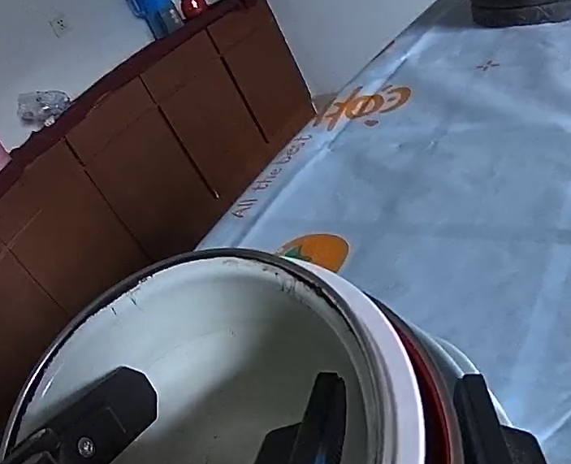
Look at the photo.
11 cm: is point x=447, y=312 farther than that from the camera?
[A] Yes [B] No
A

